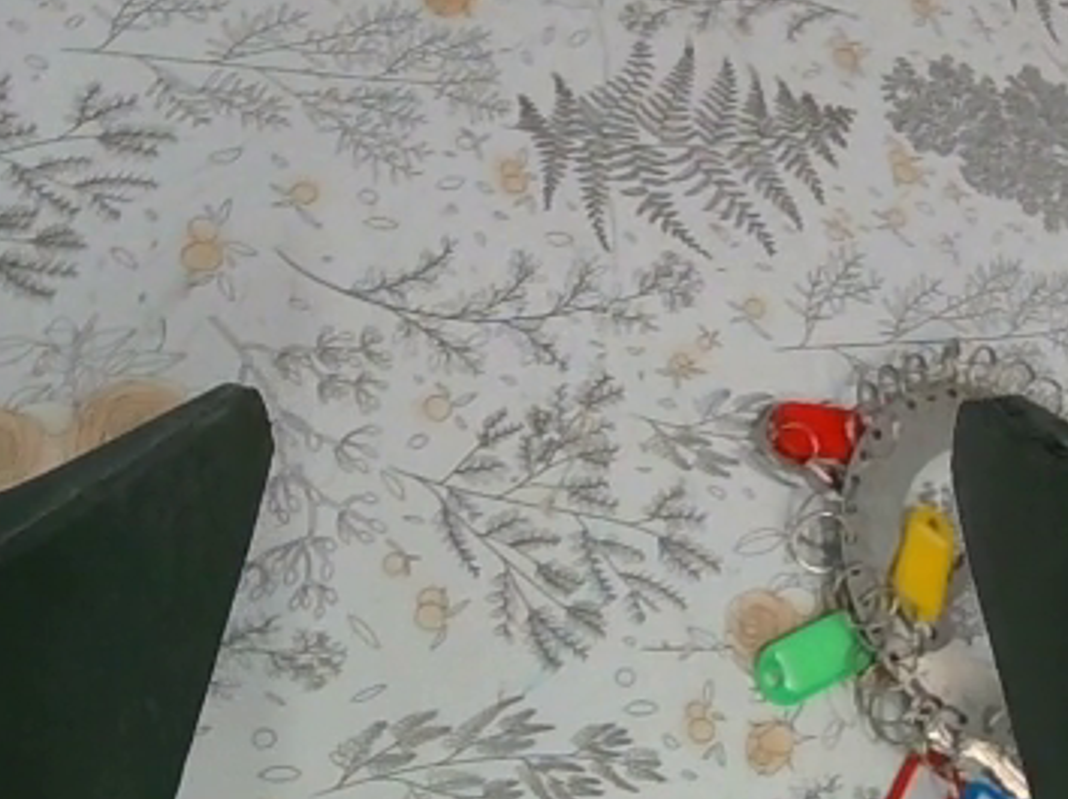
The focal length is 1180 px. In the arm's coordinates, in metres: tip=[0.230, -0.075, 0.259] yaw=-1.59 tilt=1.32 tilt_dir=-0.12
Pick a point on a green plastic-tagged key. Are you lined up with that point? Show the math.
Green plastic-tagged key: at (819, 652)
Where the gripper would land, going straight down: (315, 643)
Offset right in the picture ~ 0.173 m
Offset up in the picture ~ 0.004 m
Picture right, in the arm's axes = (cos(yaw), sin(yaw)) = (cos(-1.59), sin(-1.59)) = (-0.019, -1.000)
Picture up, in the arm's axes = (-sin(yaw), cos(yaw)) = (1.000, -0.019)
Move = offset right * picture right + offset up * picture up = 0.173 * (-0.019, -1.000) + 0.004 * (1.000, -0.019) = (0.001, -0.173) m
New position = tip + move = (0.230, -0.075) + (0.001, -0.173) = (0.231, -0.248) m
Length of the move = sqrt(0.001**2 + (-0.173)**2) = 0.173 m
Lined up (within 0.02 m)? 0.173 >= 0.02, so no
